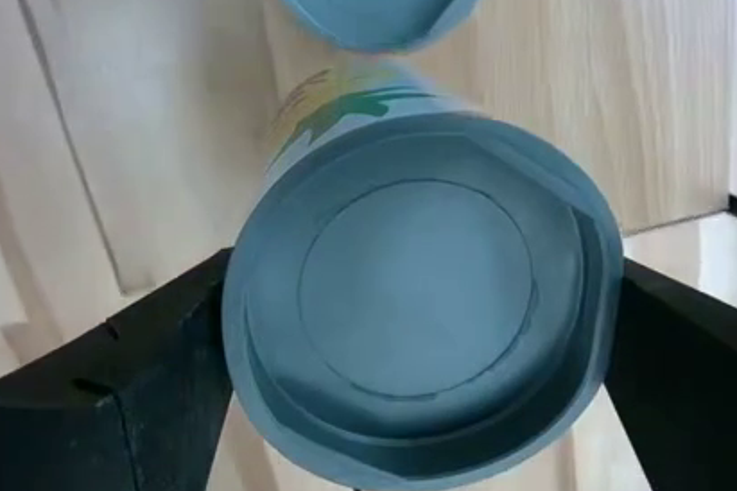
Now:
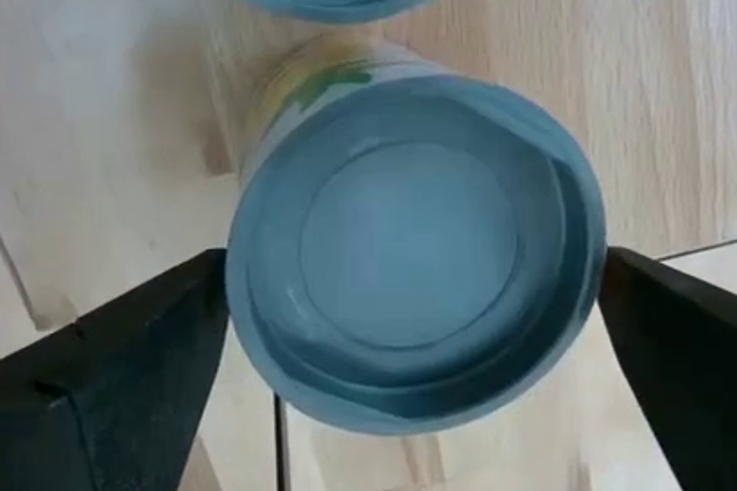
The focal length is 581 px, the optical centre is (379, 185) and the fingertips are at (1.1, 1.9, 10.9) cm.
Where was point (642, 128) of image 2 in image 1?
[597, 126]
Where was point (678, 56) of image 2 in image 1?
[622, 73]
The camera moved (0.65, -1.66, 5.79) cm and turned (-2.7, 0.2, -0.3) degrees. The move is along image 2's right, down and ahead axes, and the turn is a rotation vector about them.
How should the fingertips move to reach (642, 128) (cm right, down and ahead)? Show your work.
Match in image 1: (597, 126)
Lens distortion: small
Corrected for the turn = (597, 126) rotated by (2.7, -0.2, 0.3) degrees = (596, 99)
Shift in x = 596 - 642 = -46 px
Pixels from centre = 596 - 379 = 217 px
Depth = (focal length × move right - pixels from centre × move ahead) / shift = (581 × 0.65 - 217 × 5.79) / (-46) = (377.65 - 1256.43) / (-46) = -878.78 / (-46) = 19.1 cm
Right of the camera = (x - centre x) × depth / focal length = (642 - 379) × 19.1 / 581 = 8.6 cm
Down from the camera = (y - centre y) × depth / focal length = (128 - 185) × 19.1 / 581 = -1.9 cm
Offset = (right, down, depth) - fingertips = (8.6, -1.9, 19.1) - (1.1, 1.9, 10.9) = (7.5, -3.8, 8.2) cm
Would the fingertips close on that exact spot? no
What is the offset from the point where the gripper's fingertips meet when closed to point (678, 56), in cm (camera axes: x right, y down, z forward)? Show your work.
Match in image 1: (622, 73)
Lens distortion: small
Corrected for the turn = (622, 73) rotated by (2.7, -0.2, 0.3) degrees = (623, 46)
Shift in x = 623 - 678 = -55 px
Pixels from centre = 623 - 379 = 244 px
Depth = (focal length × move right - pixels from centre × move ahead) / shift = (581 × 0.65 - 244 × 5.79) / (-55) = (377.65 - 1412.76) / (-55) = -1035.11 / (-55) = 18.8 cm
Right of the camera = (x - centre x) × depth / focal length = (678 - 379) × 18.8 / 581 = 9.7 cm
Down from the camera = (y - centre y) × depth / focal length = (56 - 185) × 18.8 / 581 = -4.2 cm
Offset = (right, down, depth) - fingertips = (9.7, -4.2, 18.8) - (1.1, 1.9, 10.9) = (8.6, -6.1, 7.9) cm
Would the fingertips close on that exact spot? no
